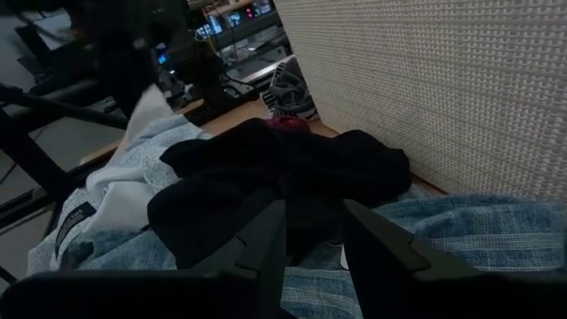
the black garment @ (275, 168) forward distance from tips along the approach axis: 10.6 centimeters.
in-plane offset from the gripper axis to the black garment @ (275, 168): Left: 1.9 centimeters, down: 2.6 centimeters.
